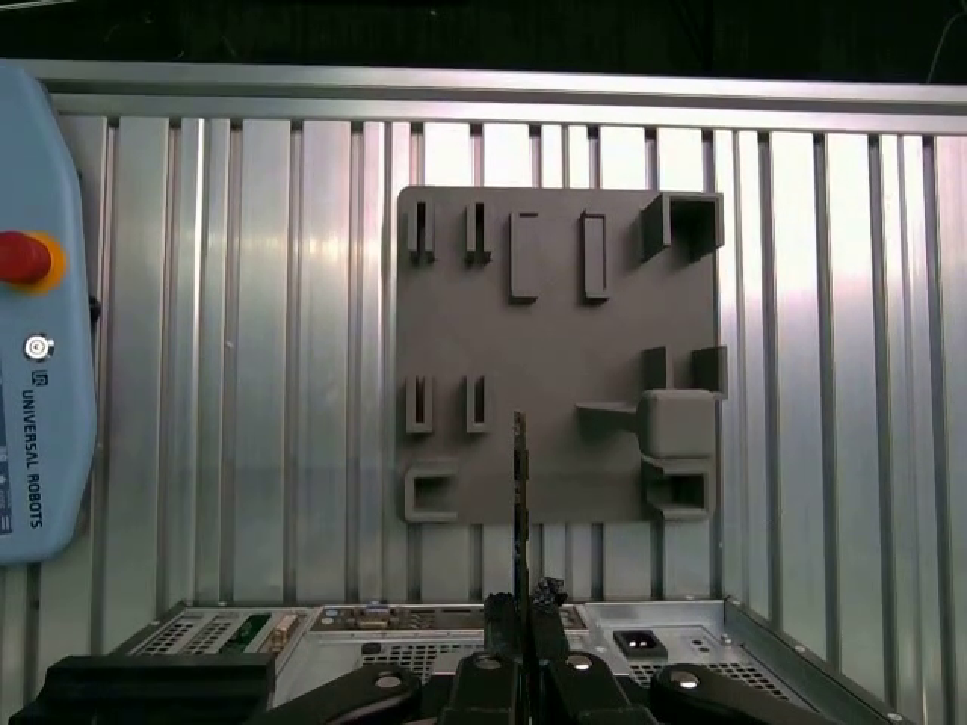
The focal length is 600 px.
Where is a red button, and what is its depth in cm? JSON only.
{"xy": [24, 257], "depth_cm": 32.6}
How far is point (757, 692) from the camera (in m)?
0.100
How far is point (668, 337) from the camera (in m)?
0.391
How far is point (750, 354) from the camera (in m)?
0.398
